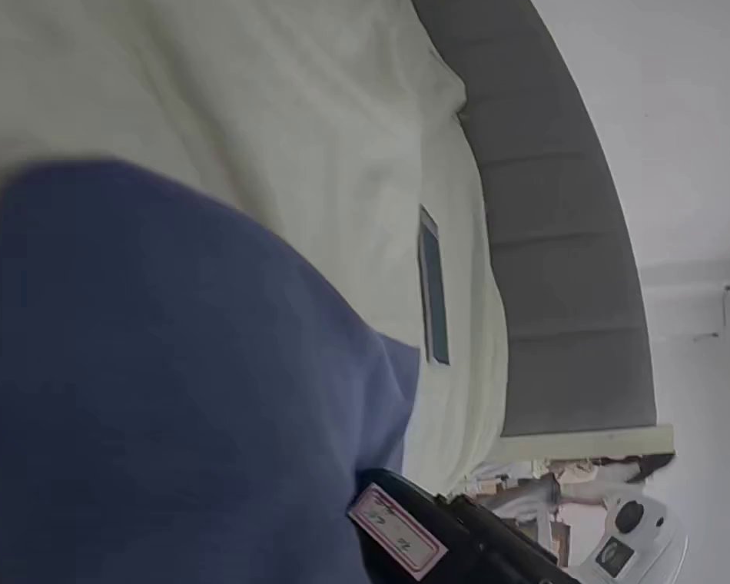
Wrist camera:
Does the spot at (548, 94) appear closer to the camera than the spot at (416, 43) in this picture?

no

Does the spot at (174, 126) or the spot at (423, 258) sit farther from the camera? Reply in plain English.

Of the two, the spot at (174, 126) and the spot at (423, 258), the farther is the spot at (423, 258).

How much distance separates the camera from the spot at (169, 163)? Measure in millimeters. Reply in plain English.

In camera coordinates, the spot at (169, 163) has a depth of 127 mm.

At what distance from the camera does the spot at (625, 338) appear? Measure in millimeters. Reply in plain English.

Looking through the camera, the spot at (625, 338) is about 663 mm away.

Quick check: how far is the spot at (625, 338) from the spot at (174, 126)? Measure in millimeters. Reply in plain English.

The actual distance between the spot at (625, 338) and the spot at (174, 126) is close to 733 mm.

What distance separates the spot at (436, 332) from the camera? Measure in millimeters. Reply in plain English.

The distance between the lens and the spot at (436, 332) is 449 mm.

